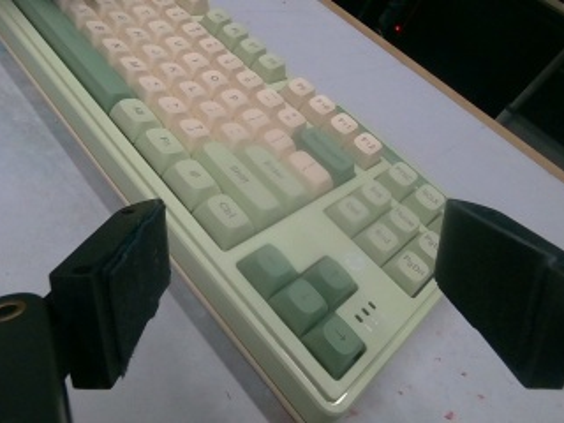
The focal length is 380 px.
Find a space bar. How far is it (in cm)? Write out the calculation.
Location: (97, 76)
Endpoints: (61, 59), (85, 39)
Apparent span = sqrt((85 - 61)^2 + (59 - 39)^2) = 31 px
Real span: about 1.7 cm
Depth = focal length * real span / apparent span = 380 * 1.7 / 31 = 20.8 cm
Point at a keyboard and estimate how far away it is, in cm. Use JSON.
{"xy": [212, 133], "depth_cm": 19.7}
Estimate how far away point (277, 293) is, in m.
0.149
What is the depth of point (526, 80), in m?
1.413
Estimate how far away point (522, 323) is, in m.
0.072
